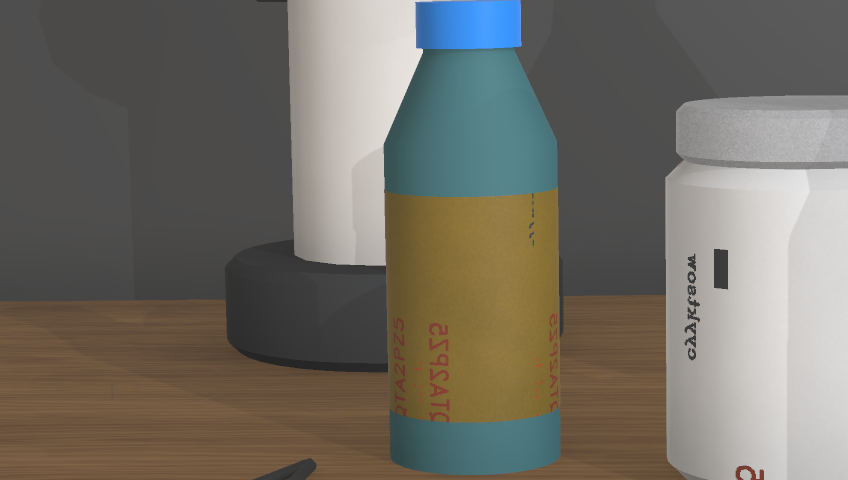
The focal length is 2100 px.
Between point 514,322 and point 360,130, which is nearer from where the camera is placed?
point 514,322

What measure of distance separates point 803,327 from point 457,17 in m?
0.130

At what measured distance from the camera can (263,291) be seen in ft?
2.476

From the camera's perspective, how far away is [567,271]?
35.71 inches

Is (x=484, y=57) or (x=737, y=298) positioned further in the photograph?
(x=484, y=57)

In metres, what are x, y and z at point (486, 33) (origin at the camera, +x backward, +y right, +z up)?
(-0.583, 0.017, 0.057)

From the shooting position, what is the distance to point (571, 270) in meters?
0.907

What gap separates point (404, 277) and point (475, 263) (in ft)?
0.074

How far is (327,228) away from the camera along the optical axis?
76.7 centimetres

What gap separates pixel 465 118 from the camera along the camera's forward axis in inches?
22.78

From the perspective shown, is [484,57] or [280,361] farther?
[280,361]

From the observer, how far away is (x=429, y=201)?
0.581 m

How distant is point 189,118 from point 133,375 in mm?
191

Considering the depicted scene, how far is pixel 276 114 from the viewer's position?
906 millimetres

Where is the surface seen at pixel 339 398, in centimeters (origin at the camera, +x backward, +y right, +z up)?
(-69.8, -2.8, -5.3)

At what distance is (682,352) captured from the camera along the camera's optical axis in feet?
1.829

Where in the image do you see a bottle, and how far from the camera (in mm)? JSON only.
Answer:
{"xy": [472, 252], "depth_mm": 579}

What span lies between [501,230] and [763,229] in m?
0.080
